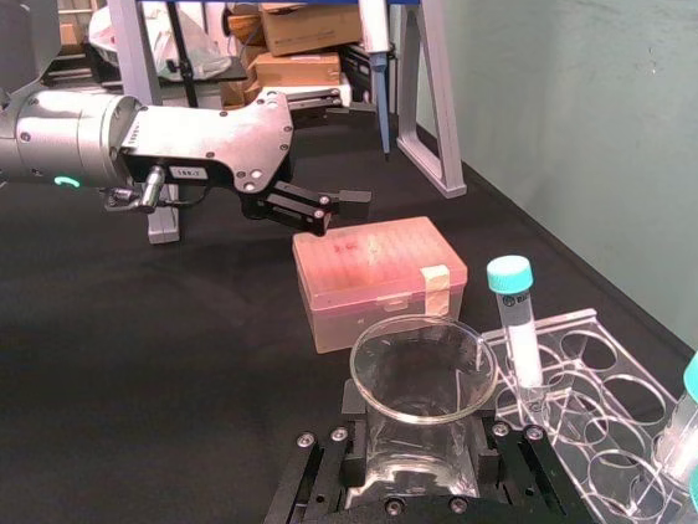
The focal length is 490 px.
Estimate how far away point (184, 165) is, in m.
0.284
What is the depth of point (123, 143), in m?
0.281
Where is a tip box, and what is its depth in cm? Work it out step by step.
Location: (379, 281)
Opposite edges: (302, 296), (464, 262)
Size in pixels = √((464 - 302)² + (296 - 262)²) = 166 px
Physical size ≈ 12.0 cm
Depth = focal length × physical size / size in pixels = 490 × 12.0 / 166 = 35.4 cm
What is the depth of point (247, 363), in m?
0.338
